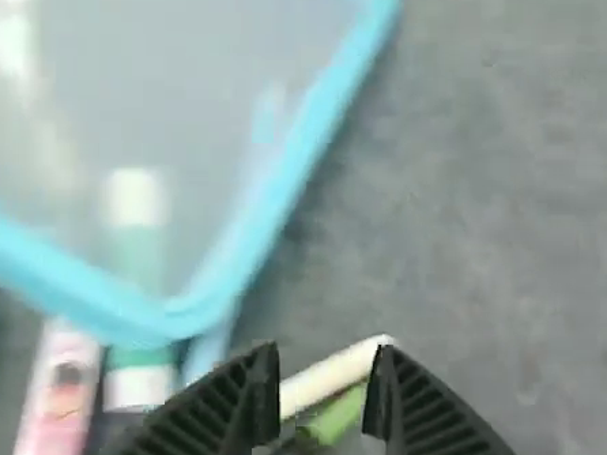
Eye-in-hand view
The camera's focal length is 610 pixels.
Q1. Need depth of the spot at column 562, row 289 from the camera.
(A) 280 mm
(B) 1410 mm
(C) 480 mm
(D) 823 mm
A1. A

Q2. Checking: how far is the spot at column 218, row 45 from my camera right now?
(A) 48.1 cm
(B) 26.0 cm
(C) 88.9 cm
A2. B

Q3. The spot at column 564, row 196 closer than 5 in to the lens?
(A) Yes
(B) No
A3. B

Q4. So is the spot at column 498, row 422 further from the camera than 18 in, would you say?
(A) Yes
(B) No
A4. B

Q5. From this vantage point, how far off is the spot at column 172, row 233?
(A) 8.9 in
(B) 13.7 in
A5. A

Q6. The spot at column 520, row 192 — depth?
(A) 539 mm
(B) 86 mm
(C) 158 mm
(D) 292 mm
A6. D

